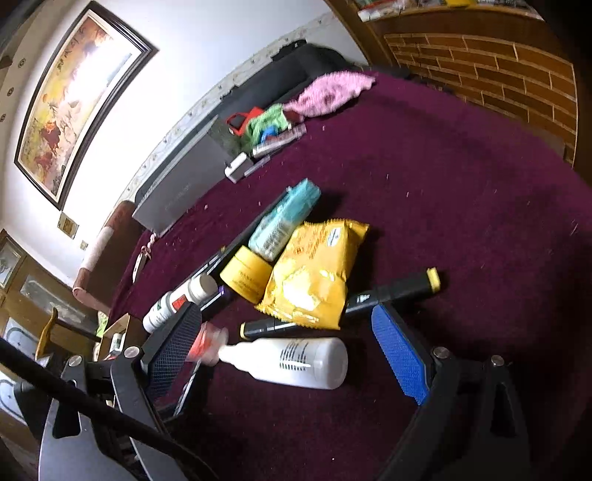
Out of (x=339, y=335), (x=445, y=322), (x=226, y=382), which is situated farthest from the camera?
(x=226, y=382)

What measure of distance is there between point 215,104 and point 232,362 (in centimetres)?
174.0

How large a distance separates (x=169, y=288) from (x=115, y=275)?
1.397 meters

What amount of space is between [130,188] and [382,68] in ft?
6.982

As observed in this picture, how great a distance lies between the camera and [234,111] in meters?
1.269

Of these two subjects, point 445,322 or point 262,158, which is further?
point 262,158

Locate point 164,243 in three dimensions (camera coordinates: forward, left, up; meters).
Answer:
(0.485, 0.282, 0.004)

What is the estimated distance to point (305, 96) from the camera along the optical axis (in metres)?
0.346

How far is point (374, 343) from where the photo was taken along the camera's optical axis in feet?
0.396

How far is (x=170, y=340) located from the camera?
0.257ft

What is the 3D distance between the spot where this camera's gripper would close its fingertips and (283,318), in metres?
0.024

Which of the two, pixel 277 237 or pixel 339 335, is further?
pixel 277 237

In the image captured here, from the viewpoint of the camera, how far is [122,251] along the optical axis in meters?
1.416

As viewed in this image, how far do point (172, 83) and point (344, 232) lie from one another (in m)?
1.796

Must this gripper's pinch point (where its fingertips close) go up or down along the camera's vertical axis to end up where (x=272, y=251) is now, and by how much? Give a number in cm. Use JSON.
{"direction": "up", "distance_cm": 3.2}

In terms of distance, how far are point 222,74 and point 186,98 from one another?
1.041ft

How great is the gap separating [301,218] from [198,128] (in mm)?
1531

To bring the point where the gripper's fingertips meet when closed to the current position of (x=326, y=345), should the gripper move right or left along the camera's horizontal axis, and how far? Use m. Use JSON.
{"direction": "right", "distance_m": 0.020}

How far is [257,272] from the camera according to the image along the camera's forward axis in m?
0.178

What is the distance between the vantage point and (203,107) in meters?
1.395

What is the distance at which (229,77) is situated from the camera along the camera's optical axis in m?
1.281

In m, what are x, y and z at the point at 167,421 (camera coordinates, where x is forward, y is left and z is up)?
(0.146, 0.110, -0.166)

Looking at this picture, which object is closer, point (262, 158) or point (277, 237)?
point (277, 237)

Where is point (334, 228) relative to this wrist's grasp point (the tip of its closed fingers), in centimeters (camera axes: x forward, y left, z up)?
(2.8, -3.3, 4.8)

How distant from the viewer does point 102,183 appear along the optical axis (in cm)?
156.9

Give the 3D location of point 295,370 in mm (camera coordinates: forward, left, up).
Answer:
(110, -5, -67)

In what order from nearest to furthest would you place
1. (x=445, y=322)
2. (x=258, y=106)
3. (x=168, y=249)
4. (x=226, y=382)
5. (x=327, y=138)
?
(x=445, y=322), (x=226, y=382), (x=327, y=138), (x=168, y=249), (x=258, y=106)
